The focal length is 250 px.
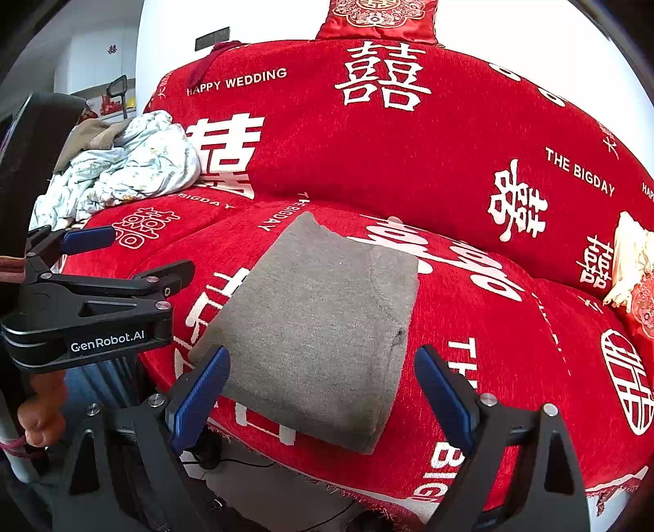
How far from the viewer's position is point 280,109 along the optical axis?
2.039ft

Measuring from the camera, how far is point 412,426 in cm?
20.1

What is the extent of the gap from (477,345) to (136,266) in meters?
0.582

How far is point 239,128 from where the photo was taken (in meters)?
0.672

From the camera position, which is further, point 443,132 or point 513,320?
point 443,132

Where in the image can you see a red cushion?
(379,16)

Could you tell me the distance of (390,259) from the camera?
1.050 ft

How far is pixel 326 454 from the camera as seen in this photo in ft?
0.701

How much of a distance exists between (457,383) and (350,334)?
0.468 feet

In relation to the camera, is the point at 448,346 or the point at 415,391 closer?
the point at 415,391

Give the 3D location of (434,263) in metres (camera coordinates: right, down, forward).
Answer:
(0.208, -0.030, 0.428)

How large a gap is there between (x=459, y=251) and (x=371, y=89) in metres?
0.462

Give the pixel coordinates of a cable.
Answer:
(254, 465)

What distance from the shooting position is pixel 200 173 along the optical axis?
735 millimetres

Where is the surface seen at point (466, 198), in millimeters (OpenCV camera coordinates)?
(343, -191, 499)

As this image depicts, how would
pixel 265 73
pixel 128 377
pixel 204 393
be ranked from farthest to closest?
1. pixel 265 73
2. pixel 128 377
3. pixel 204 393

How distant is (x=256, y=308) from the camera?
25.1 cm

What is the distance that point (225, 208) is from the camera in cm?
64.0

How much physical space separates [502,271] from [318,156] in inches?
20.69
